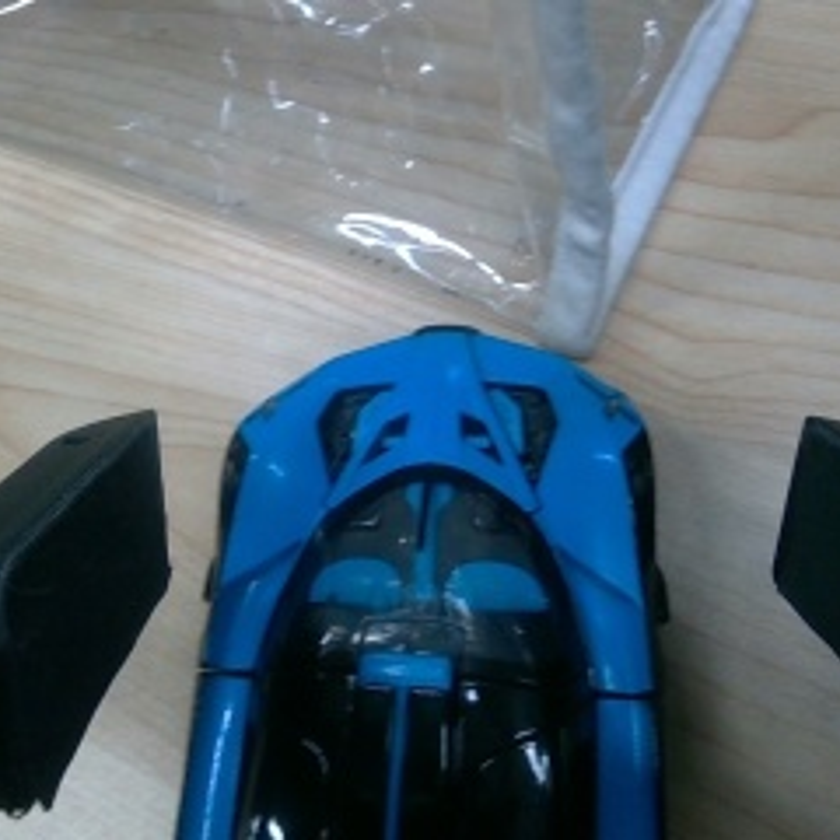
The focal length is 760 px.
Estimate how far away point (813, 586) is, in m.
0.09
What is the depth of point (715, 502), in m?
0.13
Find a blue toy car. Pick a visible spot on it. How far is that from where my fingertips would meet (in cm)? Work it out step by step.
Where the fingertips would meet: at (454, 463), depth ≈ 11.2 cm
Blue toy car: at (428, 701), depth ≈ 9.2 cm
Ahead = object depth − fingertip depth = 9.2 − 11.2 = -2.0 cm
Right of the fingertips ≈ -0.5 cm
Down from the fingertips ≈ 2.8 cm
Total distance = √(ahead² + right² + down²) = √((-2.0)² + (-0.5)² + 2.8²) = 3.5 cm
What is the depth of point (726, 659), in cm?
11.9
